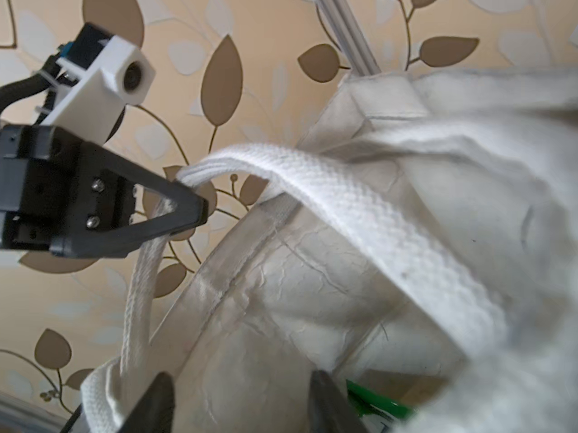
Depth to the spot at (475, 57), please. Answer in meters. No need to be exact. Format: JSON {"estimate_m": 0.51}
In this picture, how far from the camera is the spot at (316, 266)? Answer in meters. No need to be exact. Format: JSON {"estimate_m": 0.26}
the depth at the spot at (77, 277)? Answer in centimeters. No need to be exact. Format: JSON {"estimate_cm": 56}
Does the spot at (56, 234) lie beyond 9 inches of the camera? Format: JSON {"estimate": false}
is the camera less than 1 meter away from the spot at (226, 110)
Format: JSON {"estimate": true}
